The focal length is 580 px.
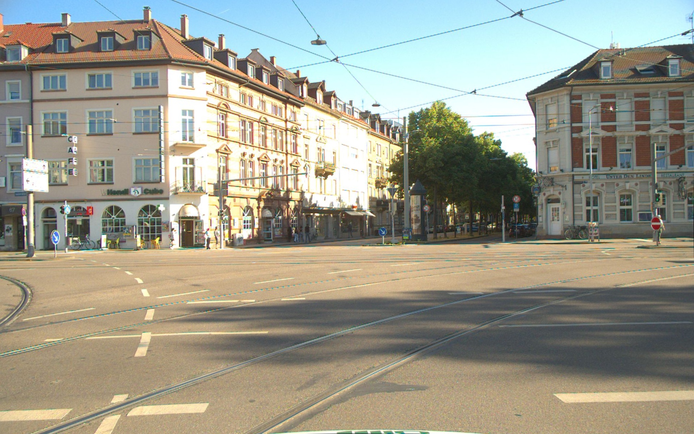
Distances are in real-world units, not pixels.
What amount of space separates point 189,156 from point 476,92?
33771 mm

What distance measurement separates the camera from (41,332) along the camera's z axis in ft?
27.4

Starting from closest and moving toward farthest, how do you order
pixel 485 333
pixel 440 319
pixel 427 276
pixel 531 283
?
pixel 485 333 → pixel 440 319 → pixel 531 283 → pixel 427 276

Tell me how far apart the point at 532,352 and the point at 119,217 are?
49.0 metres

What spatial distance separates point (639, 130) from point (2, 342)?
4555cm

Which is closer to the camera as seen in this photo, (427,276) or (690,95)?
(427,276)

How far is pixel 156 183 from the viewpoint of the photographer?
154 ft

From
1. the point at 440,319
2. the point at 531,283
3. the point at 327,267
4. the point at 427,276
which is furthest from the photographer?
the point at 327,267

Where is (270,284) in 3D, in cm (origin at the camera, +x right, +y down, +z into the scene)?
(-202, 166, 1424)

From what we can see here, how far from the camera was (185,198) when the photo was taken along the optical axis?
1865 inches

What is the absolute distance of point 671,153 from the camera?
4423 centimetres

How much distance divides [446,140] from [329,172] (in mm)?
18495

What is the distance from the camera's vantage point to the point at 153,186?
4708 cm

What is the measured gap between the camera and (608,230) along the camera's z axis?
44392mm

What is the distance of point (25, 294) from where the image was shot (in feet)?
44.9

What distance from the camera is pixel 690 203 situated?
146ft

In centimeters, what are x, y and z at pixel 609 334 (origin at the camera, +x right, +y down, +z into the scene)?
(333, 149, 756)

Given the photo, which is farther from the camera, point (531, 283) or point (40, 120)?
point (40, 120)

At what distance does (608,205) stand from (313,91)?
37812mm

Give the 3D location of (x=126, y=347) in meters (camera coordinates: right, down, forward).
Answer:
(-2.84, 1.59, 7.31)

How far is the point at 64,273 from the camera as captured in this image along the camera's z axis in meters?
19.1

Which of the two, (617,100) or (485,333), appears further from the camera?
(617,100)

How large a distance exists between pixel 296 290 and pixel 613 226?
125 ft
